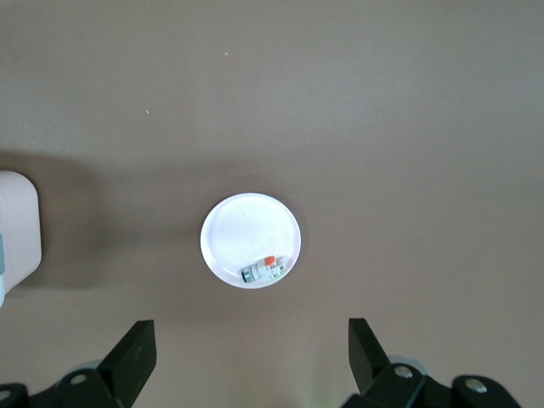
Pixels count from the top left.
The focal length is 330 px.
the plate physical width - 184 mm
